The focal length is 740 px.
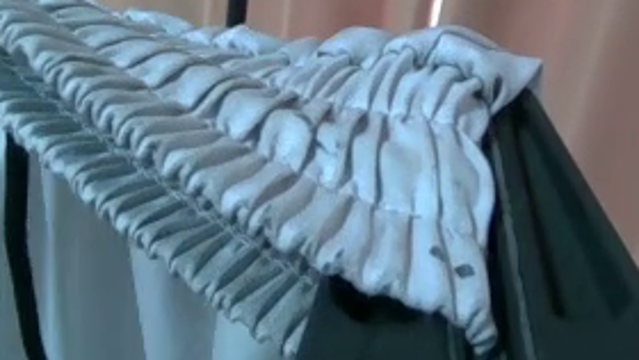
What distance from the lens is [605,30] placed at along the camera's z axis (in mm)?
683

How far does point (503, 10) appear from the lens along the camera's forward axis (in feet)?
2.590

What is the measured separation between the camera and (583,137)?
29.74 inches

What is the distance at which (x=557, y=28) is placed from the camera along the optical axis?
28.84 inches
